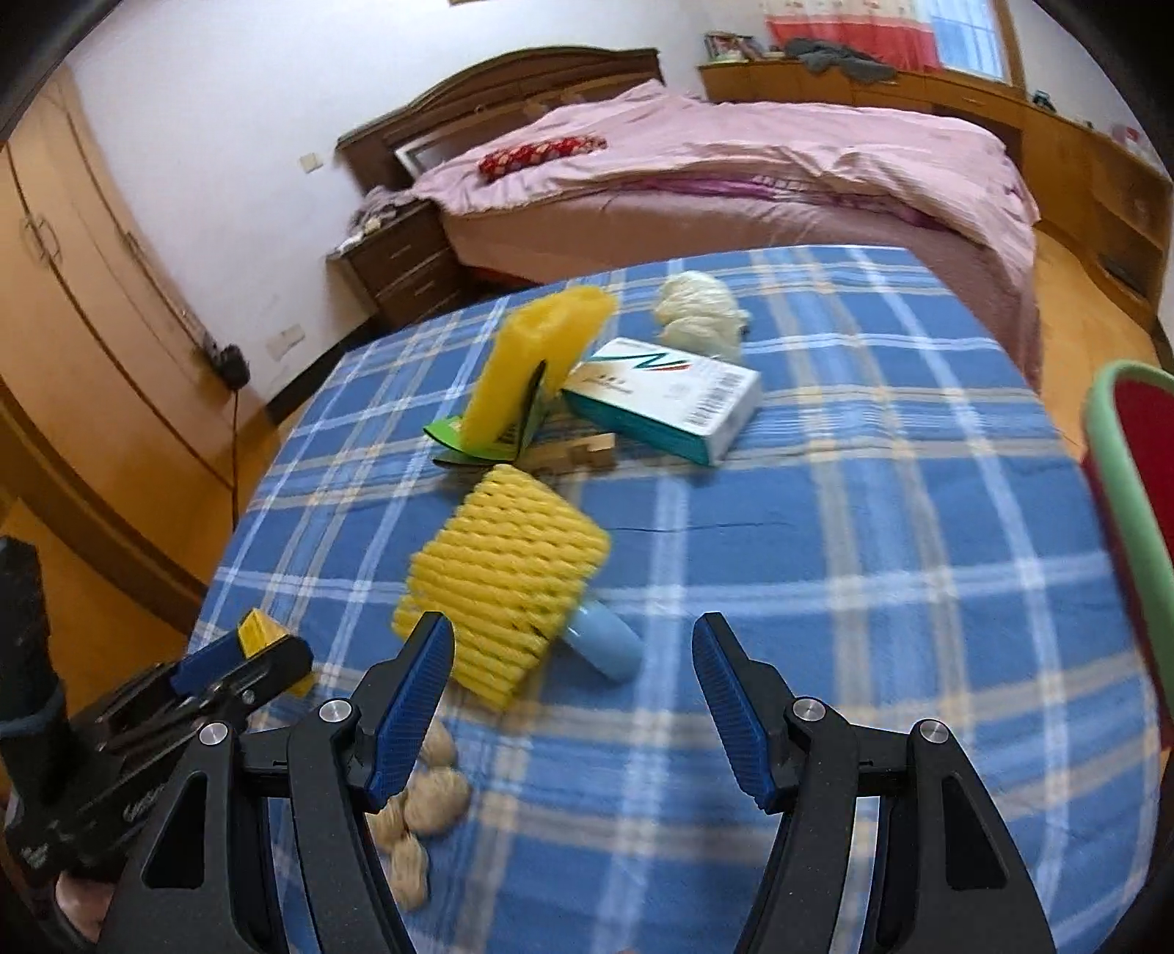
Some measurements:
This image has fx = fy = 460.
Suppose the picture is drawn on a screen starting at its bottom row. Which shows up first, the crumpled white wad or the pale blue bottle @ x=604, y=646? Answer: the pale blue bottle
If the green packet @ x=449, y=432's image x-coordinate (increasing rightward) were mistakenly reported using the crumpled white wad's, would the value be too large or too small? Answer: too large
Suppose the crumpled white wad gets packed so it sits right over the green packet @ x=449, y=432. In the photo, does the crumpled white wad move right or left? Answer: left
Which of the crumpled white wad or the pale blue bottle @ x=604, y=646 sits with a smaller gap to the image's lower border? Answer: the pale blue bottle
With equal real widths, which would appear narrower in the image: the pale blue bottle @ x=604, y=646 or the crumpled white wad? Answer: the crumpled white wad
